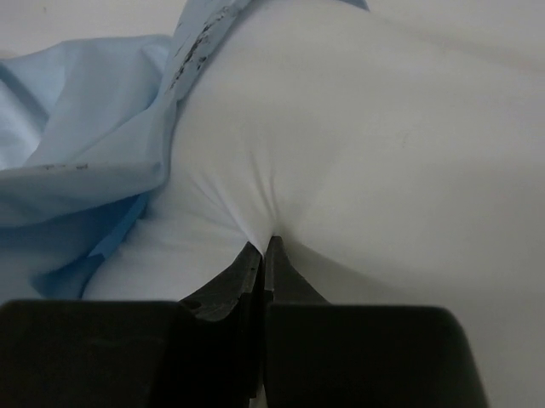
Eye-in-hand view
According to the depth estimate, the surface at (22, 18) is 0.391 m from the camera.
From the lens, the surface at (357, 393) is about 0.028 m away.
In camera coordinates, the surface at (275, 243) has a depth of 0.130 m.
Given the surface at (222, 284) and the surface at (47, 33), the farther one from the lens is the surface at (47, 33).
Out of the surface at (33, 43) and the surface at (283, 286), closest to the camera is the surface at (283, 286).
